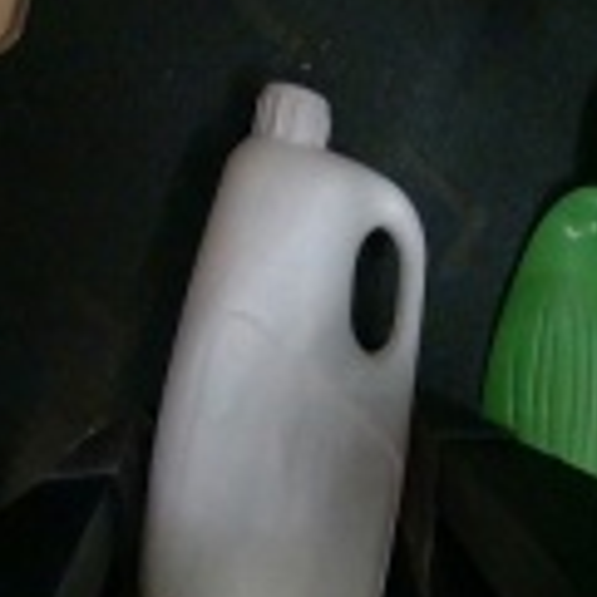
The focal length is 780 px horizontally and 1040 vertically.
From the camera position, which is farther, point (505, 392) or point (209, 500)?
point (505, 392)

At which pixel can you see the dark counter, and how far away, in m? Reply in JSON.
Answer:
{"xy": [545, 91], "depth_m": 0.143}

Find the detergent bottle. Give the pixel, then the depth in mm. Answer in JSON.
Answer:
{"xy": [298, 382], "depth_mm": 119}

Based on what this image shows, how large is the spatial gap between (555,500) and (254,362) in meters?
0.04

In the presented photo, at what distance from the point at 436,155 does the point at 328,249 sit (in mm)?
34

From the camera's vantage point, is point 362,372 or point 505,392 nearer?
point 362,372

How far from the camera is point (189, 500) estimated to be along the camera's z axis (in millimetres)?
116

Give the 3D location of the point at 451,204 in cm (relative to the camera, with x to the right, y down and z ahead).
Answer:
(2.7, -1.3, 14.3)

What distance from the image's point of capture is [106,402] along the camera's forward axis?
143mm

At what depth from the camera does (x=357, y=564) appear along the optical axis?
0.12m

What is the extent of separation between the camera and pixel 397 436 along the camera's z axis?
0.12 metres

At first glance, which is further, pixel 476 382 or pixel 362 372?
pixel 476 382

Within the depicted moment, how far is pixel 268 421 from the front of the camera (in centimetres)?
11.8

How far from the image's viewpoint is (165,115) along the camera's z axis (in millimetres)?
139

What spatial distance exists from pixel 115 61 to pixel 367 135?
46mm

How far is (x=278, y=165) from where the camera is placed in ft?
0.39

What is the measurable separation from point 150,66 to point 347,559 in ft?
0.24

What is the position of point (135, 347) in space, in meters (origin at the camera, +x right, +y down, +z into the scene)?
(-0.030, 0.007, 0.142)

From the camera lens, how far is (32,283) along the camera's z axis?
139 mm
